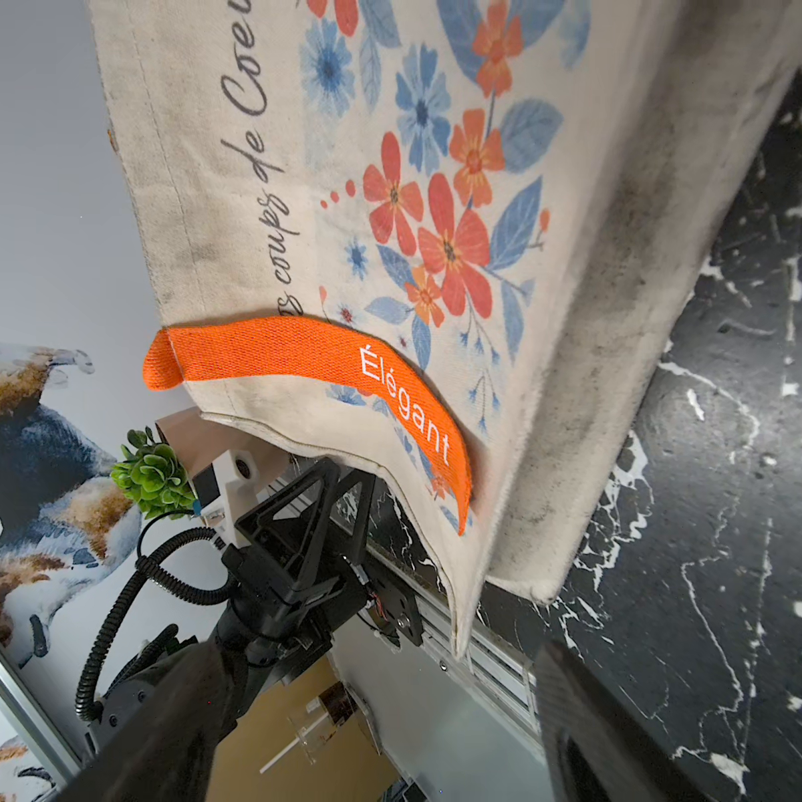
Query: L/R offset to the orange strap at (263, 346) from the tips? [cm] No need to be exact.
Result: left by 8 cm
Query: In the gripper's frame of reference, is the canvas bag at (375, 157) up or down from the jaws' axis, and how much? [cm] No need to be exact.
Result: up by 9 cm
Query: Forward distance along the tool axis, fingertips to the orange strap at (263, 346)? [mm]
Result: 221 mm
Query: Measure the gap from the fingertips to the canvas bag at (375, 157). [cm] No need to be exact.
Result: 18 cm
